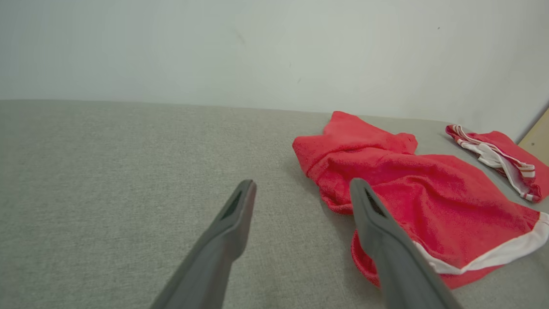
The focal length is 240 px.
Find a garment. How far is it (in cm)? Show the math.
Pixel: (472, 230)
Edge pixels: (321, 134), (513, 259)
Apparent size = sqrt((513 - 321)**2 + (259 - 134)**2) = 229 px
Physical size ~ 23.6 cm
Depth = focal length * physical size / apparent size = 240 * 23.6 / 229 = 24.7 cm
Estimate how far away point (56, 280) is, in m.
0.14
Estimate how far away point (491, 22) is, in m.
0.68
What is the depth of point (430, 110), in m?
0.82
